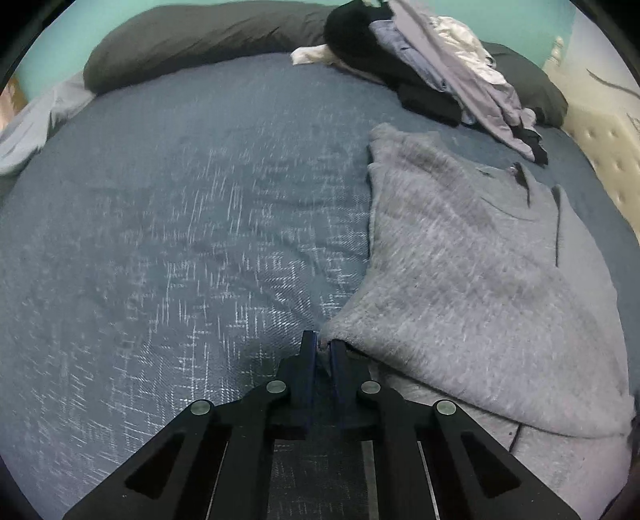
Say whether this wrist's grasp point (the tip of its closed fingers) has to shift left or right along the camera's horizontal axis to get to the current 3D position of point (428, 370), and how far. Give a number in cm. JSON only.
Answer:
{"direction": "right", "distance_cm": 5.5}

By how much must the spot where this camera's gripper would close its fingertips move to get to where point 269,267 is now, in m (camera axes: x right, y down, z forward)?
(-0.031, -0.038, 0.008)

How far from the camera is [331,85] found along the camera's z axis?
31.4 cm

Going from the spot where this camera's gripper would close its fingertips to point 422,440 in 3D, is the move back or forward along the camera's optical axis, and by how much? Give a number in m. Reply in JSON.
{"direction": "back", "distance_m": 0.063}

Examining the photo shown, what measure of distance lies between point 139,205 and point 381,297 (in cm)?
19.2

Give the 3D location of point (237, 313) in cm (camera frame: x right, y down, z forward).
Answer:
(-4.6, 2.1, 12.2)

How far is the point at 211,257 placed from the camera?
0.449ft

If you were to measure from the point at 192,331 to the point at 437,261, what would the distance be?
145 mm

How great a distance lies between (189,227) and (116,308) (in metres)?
0.073

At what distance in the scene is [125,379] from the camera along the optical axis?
0.091 metres

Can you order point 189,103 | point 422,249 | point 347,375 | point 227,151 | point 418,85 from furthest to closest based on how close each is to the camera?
1. point 418,85
2. point 189,103
3. point 227,151
4. point 422,249
5. point 347,375

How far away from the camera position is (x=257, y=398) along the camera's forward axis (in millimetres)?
75

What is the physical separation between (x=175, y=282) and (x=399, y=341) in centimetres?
12.9

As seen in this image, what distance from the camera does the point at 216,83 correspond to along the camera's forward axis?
292mm

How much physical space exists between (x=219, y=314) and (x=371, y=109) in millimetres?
317

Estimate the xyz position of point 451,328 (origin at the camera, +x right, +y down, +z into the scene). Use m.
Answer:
(0.072, 0.032, 0.123)

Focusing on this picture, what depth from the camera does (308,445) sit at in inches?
3.77

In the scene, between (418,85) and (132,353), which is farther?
(418,85)

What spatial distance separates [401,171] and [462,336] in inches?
5.23

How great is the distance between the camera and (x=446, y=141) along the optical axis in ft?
0.888

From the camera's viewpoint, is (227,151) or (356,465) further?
(227,151)

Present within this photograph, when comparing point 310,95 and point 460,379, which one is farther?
point 310,95

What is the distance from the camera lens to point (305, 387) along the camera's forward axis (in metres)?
0.082

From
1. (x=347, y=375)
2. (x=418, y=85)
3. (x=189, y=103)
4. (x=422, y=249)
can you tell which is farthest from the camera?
(x=418, y=85)

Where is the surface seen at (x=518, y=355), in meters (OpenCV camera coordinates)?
(0.129, 0.055, 0.118)

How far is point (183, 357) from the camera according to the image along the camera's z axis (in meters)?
0.105

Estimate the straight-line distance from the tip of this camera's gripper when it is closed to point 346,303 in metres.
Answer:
0.022
